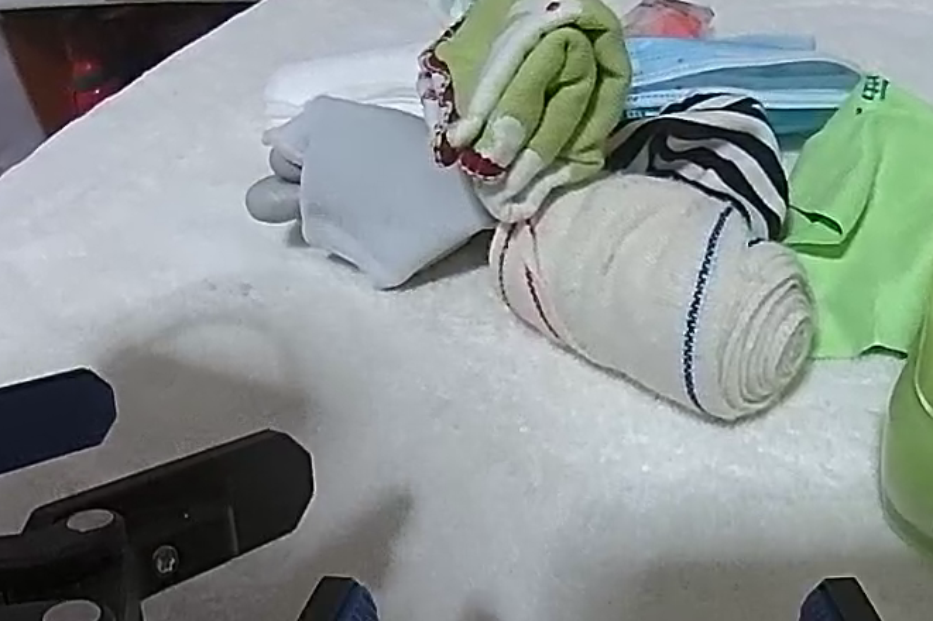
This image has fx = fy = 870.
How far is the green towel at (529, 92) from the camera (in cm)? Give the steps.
Physical size ~ 5.0 cm
Edges: (456, 166), (610, 11)
Size in the image = sqrt((610 - 456)**2 + (166 - 11)**2) = 218 px
Distance = focal length * physical size / size in the image = 870 * 5.0 / 218 = 20.0 cm
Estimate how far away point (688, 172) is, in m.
0.22
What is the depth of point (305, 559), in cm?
19.1
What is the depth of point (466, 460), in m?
0.21
